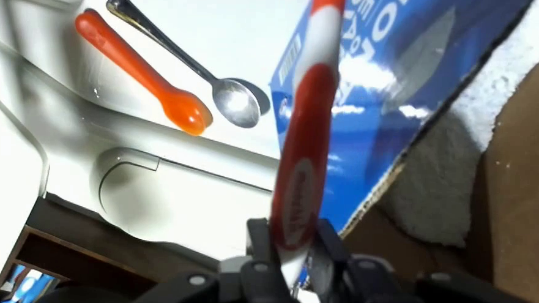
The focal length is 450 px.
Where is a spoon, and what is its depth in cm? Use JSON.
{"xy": [186, 111], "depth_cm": 45.9}
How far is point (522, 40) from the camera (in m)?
0.320
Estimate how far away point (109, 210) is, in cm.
54.7
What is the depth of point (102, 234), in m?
0.567
